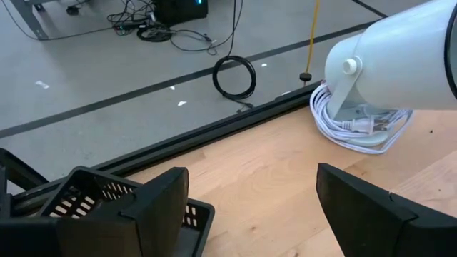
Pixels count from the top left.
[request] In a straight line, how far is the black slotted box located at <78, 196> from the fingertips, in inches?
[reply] ~9.1 inches
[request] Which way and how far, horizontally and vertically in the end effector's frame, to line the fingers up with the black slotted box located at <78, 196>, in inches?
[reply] 6.9 inches to the left, 3.8 inches down
